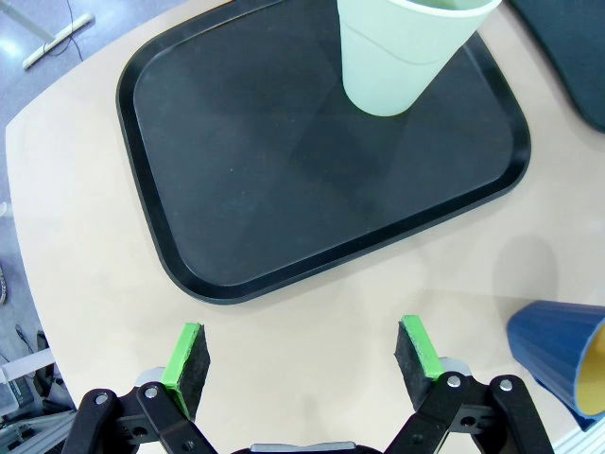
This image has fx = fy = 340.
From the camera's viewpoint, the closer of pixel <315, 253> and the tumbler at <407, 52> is the tumbler at <407, 52>.
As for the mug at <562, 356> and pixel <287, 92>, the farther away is pixel <287, 92>.
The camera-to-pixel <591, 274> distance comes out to 10 inches.
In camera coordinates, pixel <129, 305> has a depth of 11 inches.
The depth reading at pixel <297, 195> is 11 inches.
